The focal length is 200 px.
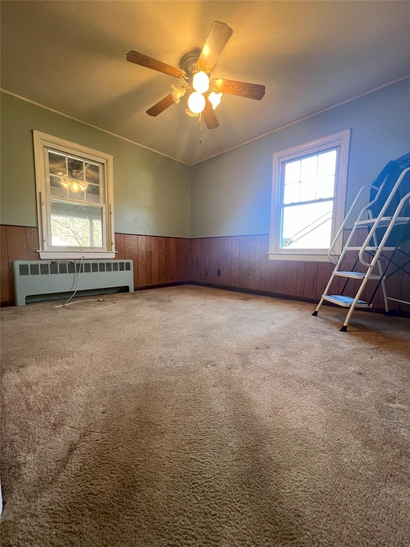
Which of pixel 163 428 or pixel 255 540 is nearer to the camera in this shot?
pixel 255 540

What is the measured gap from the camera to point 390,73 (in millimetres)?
1960

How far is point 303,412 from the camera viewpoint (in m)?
0.75

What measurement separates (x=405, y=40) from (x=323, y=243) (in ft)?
5.94

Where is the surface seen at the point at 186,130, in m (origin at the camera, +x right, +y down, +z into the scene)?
(-0.28, -2.09, 2.95)

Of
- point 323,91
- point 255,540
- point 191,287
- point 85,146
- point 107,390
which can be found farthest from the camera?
point 191,287

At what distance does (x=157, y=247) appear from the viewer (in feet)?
12.2

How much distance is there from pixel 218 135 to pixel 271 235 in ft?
5.59

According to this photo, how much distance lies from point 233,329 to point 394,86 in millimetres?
2900

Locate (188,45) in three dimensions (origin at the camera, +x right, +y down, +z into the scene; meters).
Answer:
(-0.14, -1.95, 1.72)

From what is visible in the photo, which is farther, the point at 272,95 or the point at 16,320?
the point at 272,95

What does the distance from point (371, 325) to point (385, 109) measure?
220 centimetres

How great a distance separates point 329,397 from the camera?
0.83 meters

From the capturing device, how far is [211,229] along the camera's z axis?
151 inches

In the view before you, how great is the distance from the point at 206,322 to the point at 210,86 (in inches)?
85.2

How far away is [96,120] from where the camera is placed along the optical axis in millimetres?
2738

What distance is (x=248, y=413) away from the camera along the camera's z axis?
29.3 inches

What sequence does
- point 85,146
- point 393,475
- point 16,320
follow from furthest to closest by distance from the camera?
point 85,146, point 16,320, point 393,475

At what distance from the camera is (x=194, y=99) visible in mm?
1777

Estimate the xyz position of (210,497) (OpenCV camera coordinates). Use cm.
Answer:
(1, 54, 48)

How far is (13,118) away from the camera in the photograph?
2.29 metres

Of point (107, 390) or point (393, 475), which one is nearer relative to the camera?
point (393, 475)

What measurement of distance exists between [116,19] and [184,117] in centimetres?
117
